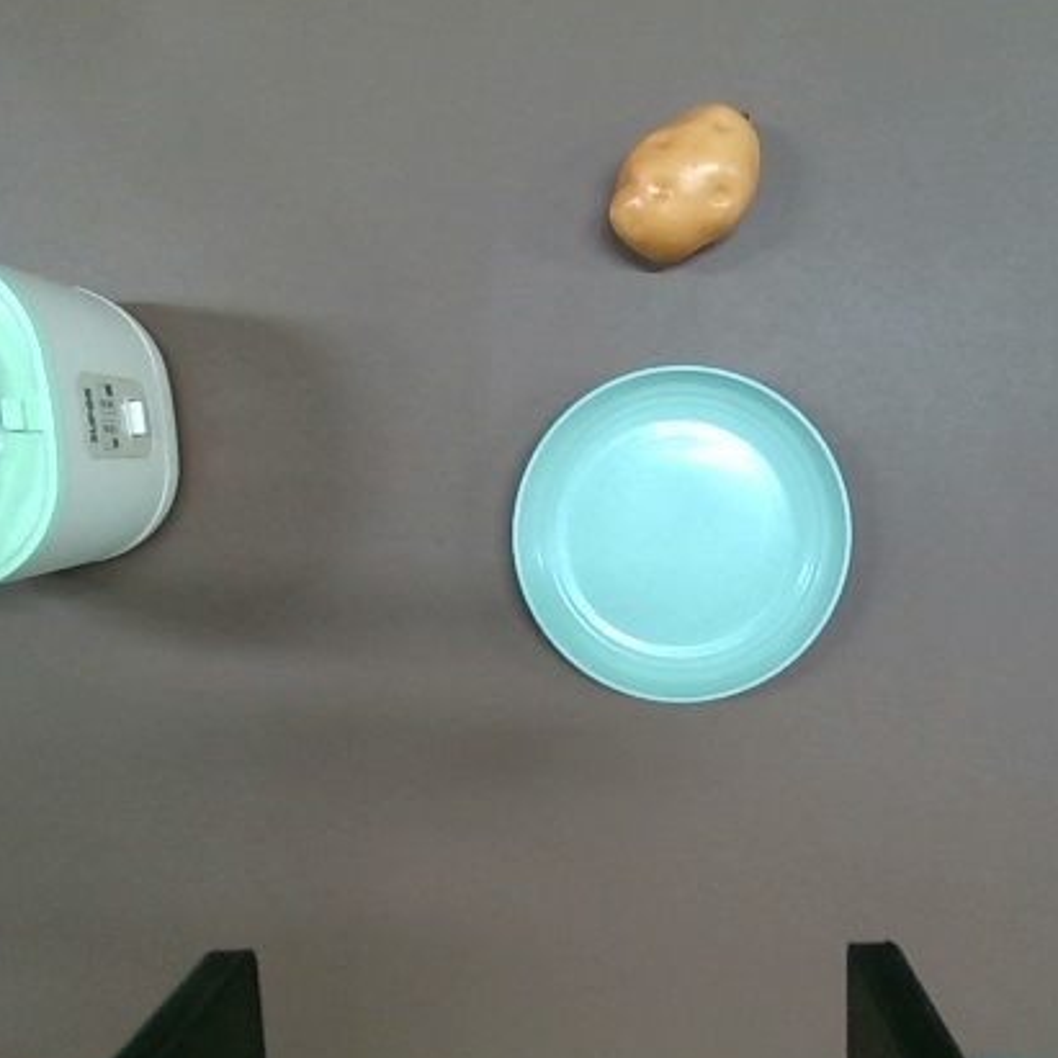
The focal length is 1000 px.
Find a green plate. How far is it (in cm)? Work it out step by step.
Pixel: (680, 534)
Endpoints: (513, 535), (853, 535)
Size in pixels = 853 − 513 = 340 px
True size ≈ 19.8 cm
Distance from the camera = focal length × true size ÷ size in pixels = 1000 × 19.8 ÷ 340 = 58.2 cm
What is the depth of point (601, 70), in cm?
56.7
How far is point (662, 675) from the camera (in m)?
0.60
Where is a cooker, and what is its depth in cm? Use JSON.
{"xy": [83, 480], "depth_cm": 48.2}
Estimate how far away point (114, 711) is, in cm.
63.2
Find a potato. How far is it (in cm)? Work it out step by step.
Pixel: (686, 186)
Endpoints: (610, 229), (760, 143)
Size in pixels = √((760 − 610)² + (229 − 143)²) = 173 px
True size ≈ 9.2 cm
Distance from the camera = focal length × true size ÷ size in pixels = 1000 × 9.2 ÷ 173 = 53.2 cm
